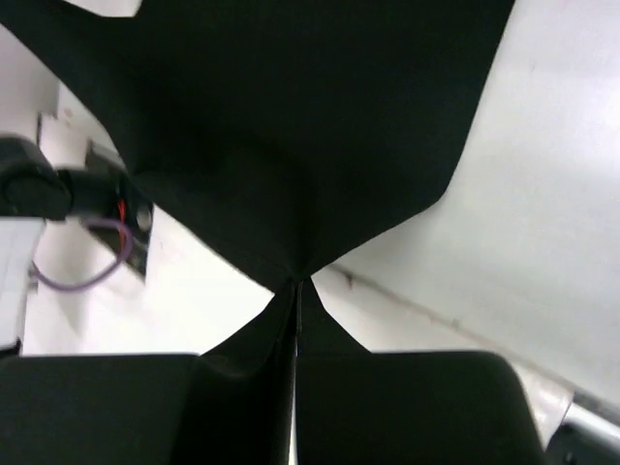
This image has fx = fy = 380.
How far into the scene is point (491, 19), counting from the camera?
210 mm
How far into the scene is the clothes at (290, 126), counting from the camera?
278 mm
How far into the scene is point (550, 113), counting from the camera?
197 mm
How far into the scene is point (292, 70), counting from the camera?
275 mm
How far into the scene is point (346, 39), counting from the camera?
254 mm
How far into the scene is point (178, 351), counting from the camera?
410 mm
